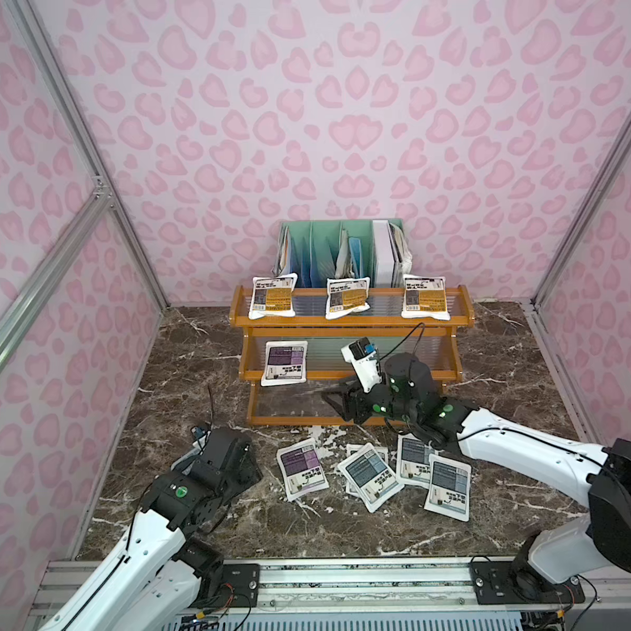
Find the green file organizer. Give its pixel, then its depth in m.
(378, 251), 0.976 m
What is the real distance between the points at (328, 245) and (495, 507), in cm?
75.1
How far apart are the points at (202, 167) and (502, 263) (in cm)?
87.4
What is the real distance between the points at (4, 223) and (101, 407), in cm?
47.1
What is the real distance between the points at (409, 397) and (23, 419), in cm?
70.3
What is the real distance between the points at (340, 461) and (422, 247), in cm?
63.7
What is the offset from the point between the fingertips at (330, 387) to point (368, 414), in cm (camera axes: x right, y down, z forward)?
7.0, 4.2, -6.4
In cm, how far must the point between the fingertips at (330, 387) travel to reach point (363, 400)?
10.4
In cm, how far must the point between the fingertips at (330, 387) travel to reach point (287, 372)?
12.4
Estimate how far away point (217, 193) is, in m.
0.999
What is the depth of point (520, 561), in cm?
65.3
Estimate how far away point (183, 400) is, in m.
1.022
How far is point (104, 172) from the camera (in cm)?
92.4
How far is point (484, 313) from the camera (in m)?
1.209
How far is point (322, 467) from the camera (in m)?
0.897
